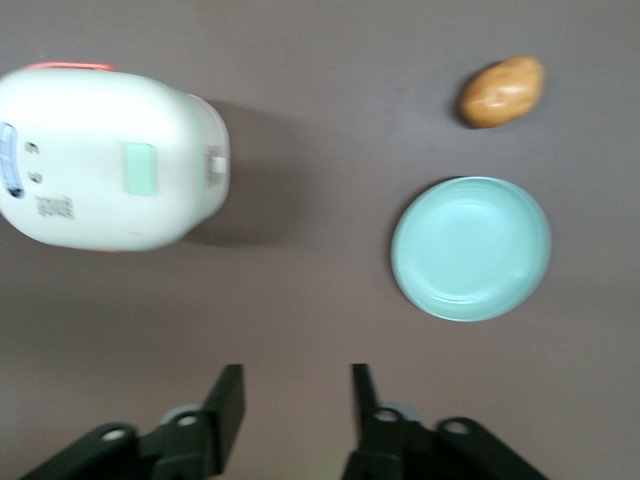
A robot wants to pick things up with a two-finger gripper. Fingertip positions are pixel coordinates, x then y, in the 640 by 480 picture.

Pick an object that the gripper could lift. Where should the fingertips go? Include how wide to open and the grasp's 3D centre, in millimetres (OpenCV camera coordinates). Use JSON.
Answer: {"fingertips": [[488, 58], [510, 129]], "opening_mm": 87, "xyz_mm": [209, -174, 456]}

